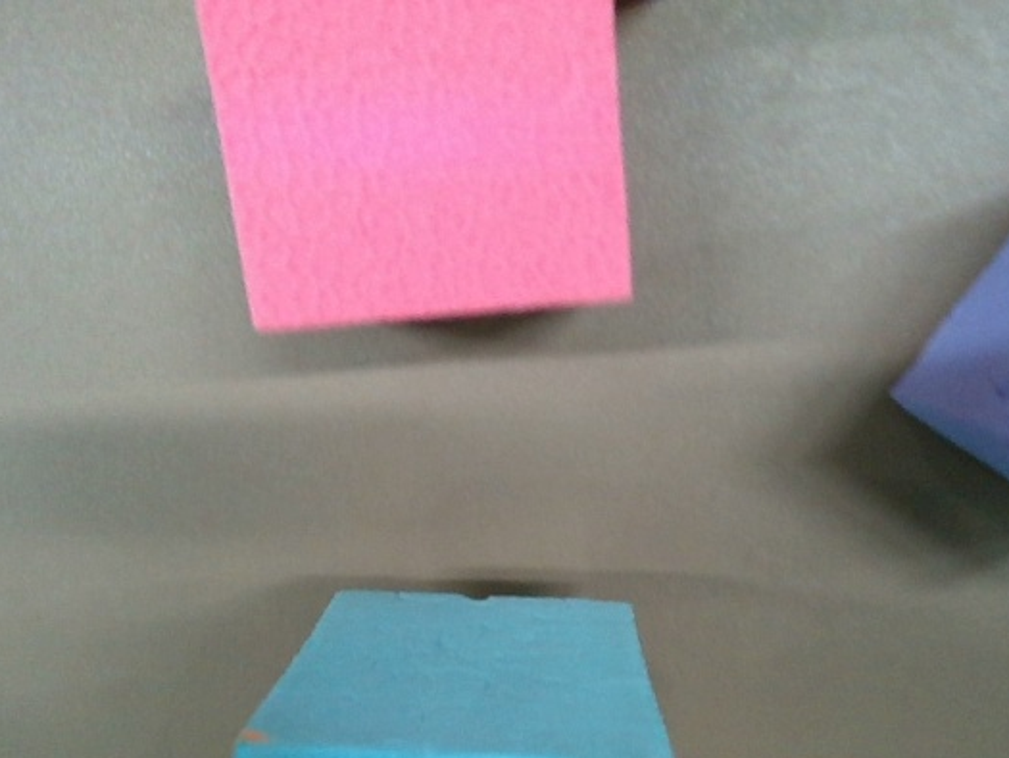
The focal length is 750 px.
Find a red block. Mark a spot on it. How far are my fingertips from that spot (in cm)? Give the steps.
Where the fingertips would meet: at (474, 751), depth ≈ 16.4 cm
Red block: at (421, 156), depth ≈ 10.6 cm
Forward = object depth - fingertip depth = 10.6 - 16.4 = -5.8 cm
Right of the fingertips ≈ -0.4 cm
Down from the fingertips ≈ -10.7 cm
Straight-line distance = √(forward² + right² + down²) = √((-5.8)² + (-0.4)² + (-10.7)²) = 12.2 cm
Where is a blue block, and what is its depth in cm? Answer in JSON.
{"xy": [460, 703], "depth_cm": 11.4}
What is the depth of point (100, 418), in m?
0.178
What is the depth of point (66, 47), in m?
0.158
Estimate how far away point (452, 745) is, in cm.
10.2
